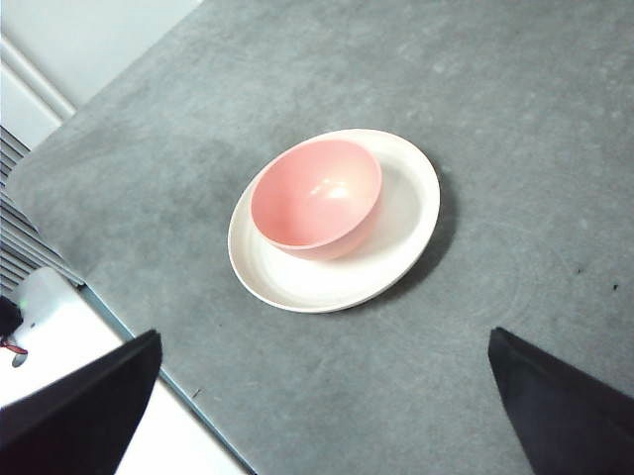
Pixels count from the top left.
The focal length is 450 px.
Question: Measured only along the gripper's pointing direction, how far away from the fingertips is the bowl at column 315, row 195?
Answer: around 12 inches

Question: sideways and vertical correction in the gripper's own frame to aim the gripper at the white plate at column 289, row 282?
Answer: left: 1 inch and down: 4 inches

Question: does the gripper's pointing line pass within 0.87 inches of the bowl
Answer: no

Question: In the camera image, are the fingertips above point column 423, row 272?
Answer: no

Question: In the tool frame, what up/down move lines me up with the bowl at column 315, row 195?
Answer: down: 2 inches

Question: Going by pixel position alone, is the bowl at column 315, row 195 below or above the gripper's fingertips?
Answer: above

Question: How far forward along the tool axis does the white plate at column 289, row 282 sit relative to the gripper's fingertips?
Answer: around 10 inches

